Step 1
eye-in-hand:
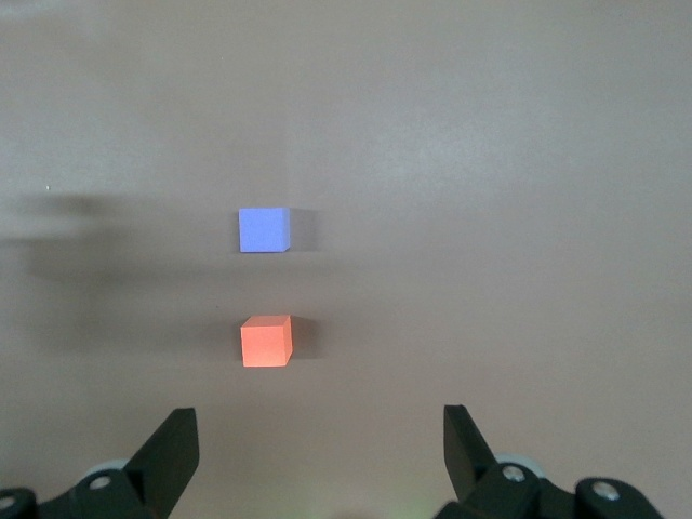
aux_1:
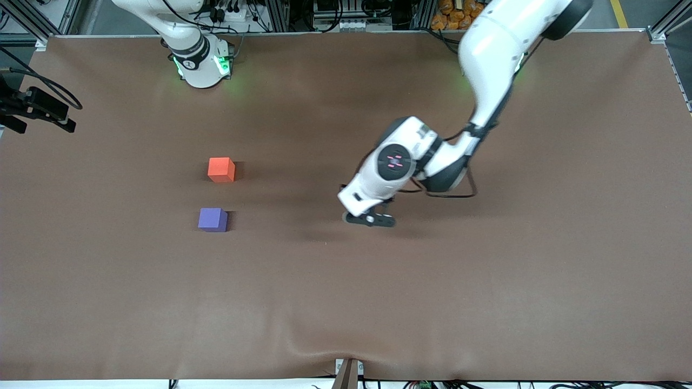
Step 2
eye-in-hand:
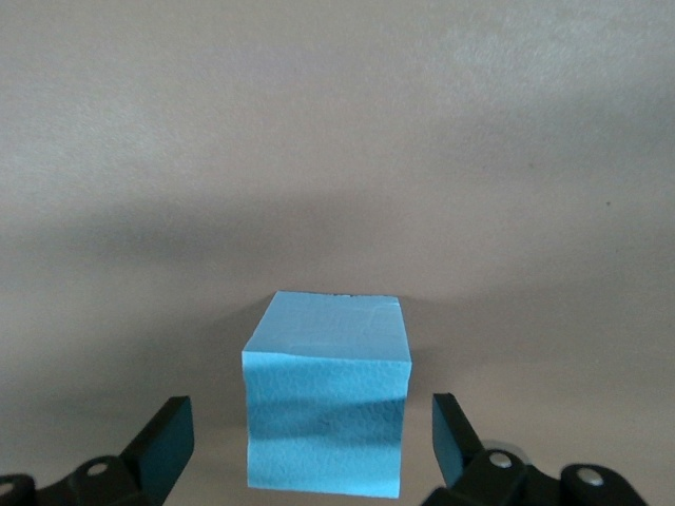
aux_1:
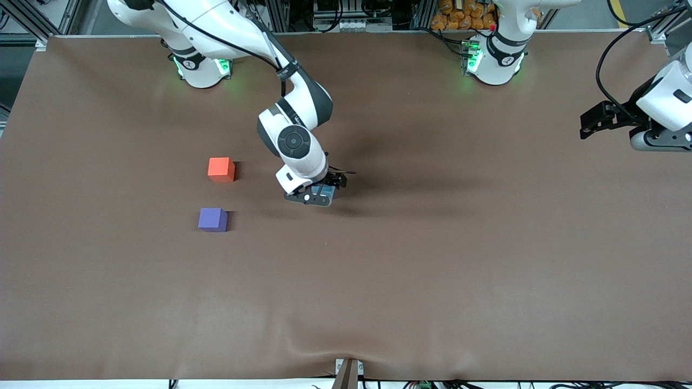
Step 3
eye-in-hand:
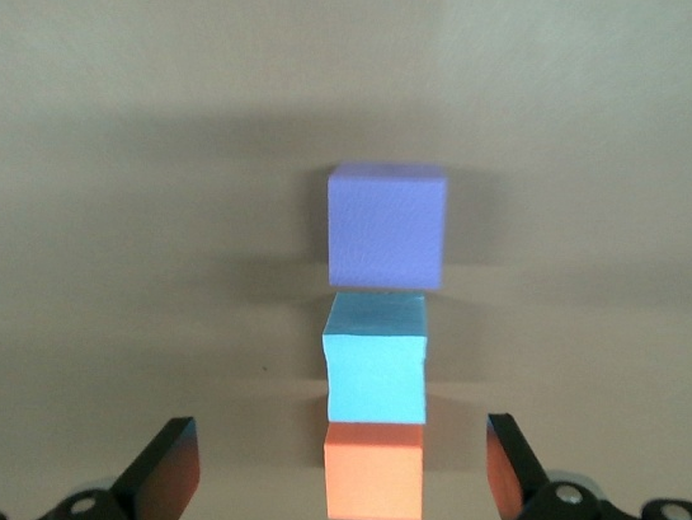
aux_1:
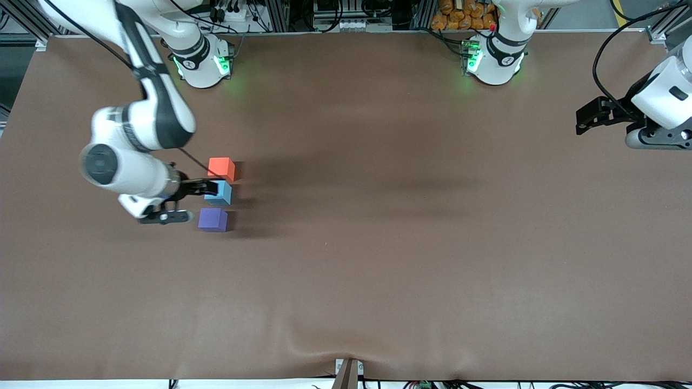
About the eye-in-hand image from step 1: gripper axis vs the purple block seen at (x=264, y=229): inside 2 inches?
nope
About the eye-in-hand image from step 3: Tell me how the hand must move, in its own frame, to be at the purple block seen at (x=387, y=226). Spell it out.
right by one inch / up by two inches / forward by four inches
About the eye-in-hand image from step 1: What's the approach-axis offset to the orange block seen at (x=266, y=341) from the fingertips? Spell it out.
seventeen inches
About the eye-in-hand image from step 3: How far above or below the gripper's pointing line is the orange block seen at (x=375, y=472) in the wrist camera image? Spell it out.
down by four inches
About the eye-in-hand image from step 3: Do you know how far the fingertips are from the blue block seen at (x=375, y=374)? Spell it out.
five inches
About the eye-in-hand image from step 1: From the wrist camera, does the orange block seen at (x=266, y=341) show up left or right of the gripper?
left
